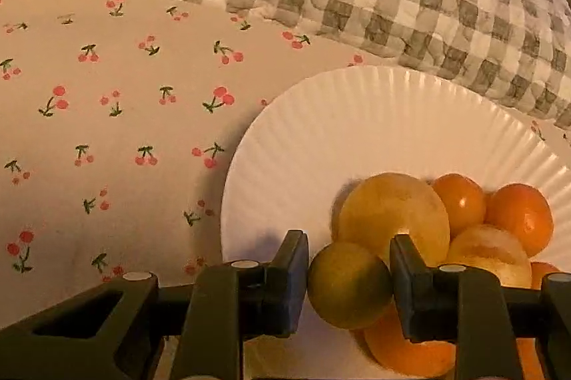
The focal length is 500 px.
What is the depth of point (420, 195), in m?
0.20
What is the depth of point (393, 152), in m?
0.25
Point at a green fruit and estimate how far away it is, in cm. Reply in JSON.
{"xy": [350, 287], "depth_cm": 13.7}
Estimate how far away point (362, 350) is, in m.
0.17
